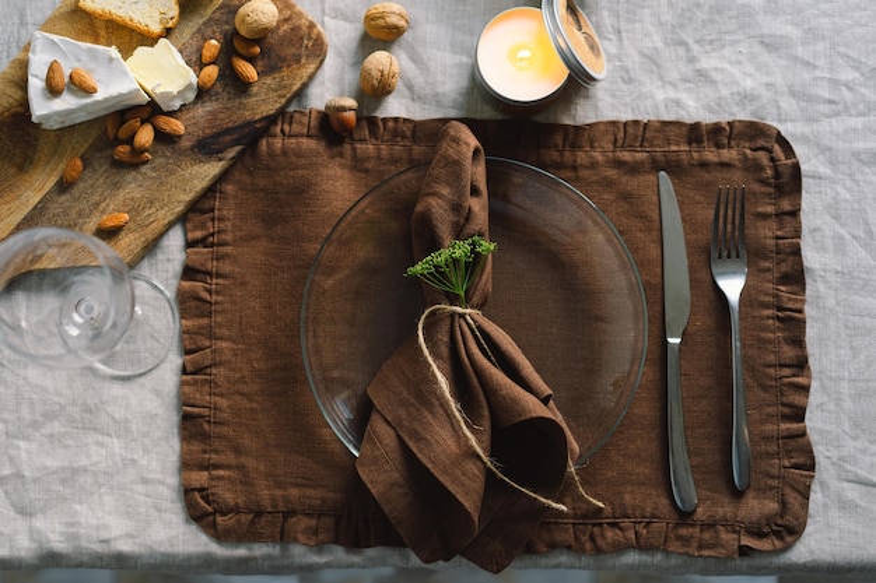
How far from the camera would you say the silver fork is in m? A rough figure will do.
About 0.91 meters.

Can you tell how far the silver knife is from the camera in m? A rough figure will do.
About 0.91 meters.

Give the depth of the brown linen placemat relative to the camera. Give it in m. A rough figure will do.
About 0.92 meters.

camera to the wedge of brie cheese at (73, 97) distance pls
Give it in m. A rough figure will do.
About 0.90 meters.

